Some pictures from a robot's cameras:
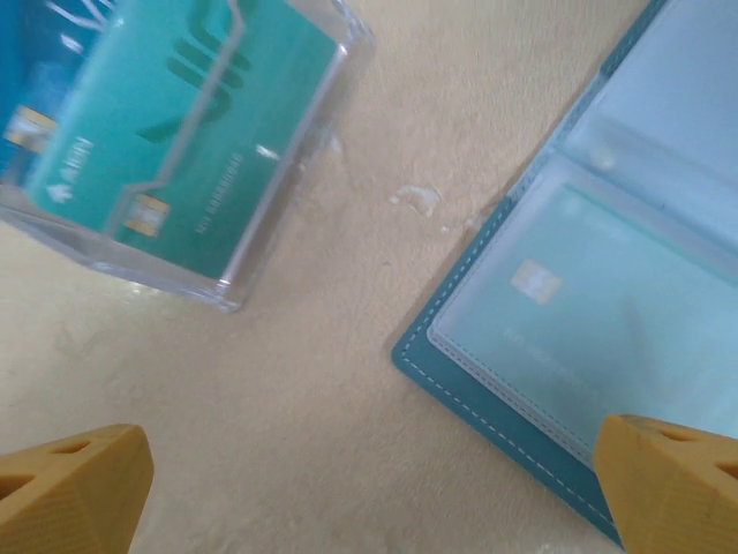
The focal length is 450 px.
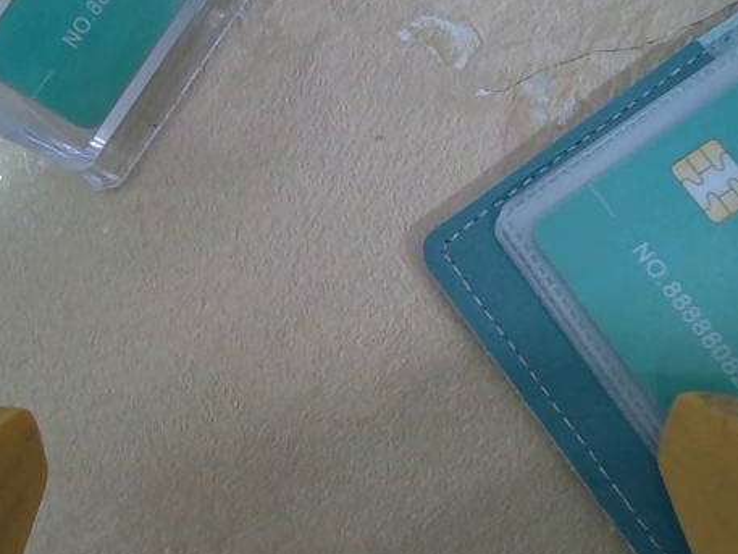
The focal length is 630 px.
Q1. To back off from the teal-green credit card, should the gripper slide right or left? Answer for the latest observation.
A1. left

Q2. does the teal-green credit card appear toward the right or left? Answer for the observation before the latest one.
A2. left

